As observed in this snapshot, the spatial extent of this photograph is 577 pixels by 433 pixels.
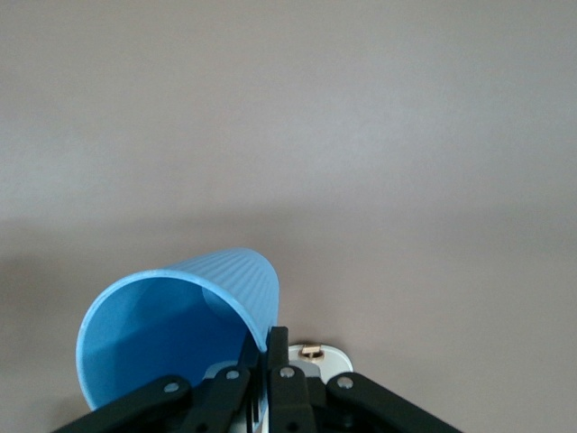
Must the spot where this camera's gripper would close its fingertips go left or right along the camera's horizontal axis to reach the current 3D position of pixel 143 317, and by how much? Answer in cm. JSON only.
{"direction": "left", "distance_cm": 6.6}

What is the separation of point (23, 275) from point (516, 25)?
2.748 ft

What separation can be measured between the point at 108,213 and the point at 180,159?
14.4 cm

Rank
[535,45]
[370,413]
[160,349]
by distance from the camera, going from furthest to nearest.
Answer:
[535,45]
[160,349]
[370,413]

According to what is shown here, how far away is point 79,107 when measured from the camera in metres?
0.52

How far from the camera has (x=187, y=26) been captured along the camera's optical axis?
1.631 ft

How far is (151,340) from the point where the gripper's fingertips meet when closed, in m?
0.07

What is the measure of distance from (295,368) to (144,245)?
48.9 cm

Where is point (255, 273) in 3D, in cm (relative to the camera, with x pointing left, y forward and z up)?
(2.0, 19.7, -3.1)

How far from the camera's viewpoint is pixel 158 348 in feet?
0.61

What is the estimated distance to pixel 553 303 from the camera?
547 mm

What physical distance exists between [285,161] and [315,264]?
167mm

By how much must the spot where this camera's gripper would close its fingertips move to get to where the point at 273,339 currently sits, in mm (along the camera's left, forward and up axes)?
(-4, -21, 10)

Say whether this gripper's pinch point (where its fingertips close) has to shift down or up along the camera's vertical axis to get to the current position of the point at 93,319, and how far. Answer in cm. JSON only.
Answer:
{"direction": "up", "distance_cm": 1.8}

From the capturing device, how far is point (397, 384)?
1.888 feet

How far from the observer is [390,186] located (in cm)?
52.6

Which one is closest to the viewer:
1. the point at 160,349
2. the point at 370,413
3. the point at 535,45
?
the point at 370,413

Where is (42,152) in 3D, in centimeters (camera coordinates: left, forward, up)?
(38.0, 53.0, 10.0)

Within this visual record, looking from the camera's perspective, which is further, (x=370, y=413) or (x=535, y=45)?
(x=535, y=45)

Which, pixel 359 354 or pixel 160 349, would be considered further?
pixel 359 354

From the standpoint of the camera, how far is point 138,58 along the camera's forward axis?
19.91 inches

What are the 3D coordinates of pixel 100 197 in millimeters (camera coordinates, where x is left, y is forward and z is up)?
(295, 538, 32)

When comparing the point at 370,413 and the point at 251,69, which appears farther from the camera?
the point at 251,69

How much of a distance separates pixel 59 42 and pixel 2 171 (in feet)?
0.71

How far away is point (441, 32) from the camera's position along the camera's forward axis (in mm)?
491

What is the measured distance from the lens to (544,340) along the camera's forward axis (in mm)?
557

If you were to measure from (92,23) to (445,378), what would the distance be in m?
0.77
